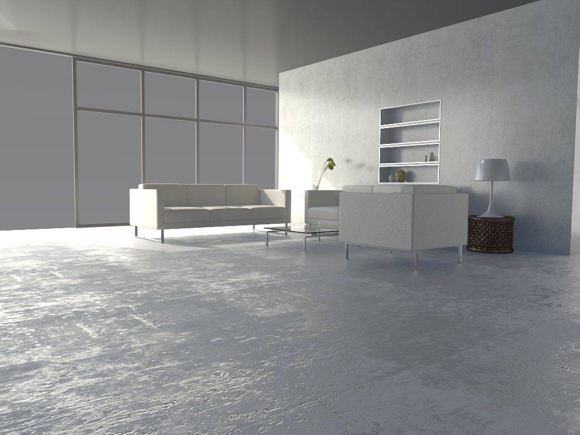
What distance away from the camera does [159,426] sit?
1.34 metres

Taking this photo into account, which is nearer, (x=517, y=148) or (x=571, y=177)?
(x=571, y=177)

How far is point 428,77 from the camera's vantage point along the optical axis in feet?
19.8

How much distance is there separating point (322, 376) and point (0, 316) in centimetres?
169

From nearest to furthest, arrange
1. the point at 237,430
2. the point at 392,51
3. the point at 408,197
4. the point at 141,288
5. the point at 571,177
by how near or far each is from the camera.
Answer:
the point at 237,430
the point at 141,288
the point at 408,197
the point at 571,177
the point at 392,51

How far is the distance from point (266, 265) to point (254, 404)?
259cm

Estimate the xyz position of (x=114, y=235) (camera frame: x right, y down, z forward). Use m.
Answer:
(-2.23, 0.23, 6.36)

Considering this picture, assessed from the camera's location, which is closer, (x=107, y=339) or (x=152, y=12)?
(x=107, y=339)

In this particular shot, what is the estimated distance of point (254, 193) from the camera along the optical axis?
275 inches

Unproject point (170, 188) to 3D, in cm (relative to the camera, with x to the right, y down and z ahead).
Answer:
(-148, -35, 620)

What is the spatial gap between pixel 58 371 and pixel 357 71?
603 cm

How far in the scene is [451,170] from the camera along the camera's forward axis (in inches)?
229

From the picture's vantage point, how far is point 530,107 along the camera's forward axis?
5085mm

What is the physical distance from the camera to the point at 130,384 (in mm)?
1622

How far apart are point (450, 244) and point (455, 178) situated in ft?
6.20

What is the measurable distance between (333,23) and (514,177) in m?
2.62

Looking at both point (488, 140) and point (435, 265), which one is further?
point (488, 140)

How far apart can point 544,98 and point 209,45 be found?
4109 millimetres

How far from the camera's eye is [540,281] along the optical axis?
3478 mm

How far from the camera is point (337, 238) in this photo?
6.18 meters

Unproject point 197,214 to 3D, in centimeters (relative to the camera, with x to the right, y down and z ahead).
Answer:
(-106, -4, 577)

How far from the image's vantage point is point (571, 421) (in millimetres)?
1388

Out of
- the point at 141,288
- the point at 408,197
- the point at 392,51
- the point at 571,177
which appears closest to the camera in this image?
the point at 141,288
